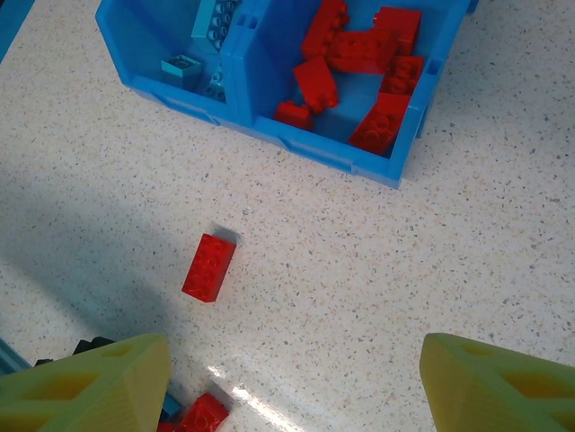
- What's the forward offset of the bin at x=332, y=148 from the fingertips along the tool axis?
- 22.9cm
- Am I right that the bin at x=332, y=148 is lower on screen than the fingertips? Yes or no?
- no
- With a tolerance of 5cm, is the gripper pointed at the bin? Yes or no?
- yes
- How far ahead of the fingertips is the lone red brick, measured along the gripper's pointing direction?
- 22.7cm
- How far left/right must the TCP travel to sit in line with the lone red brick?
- left by 8.3cm
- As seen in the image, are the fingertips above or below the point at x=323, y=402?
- above
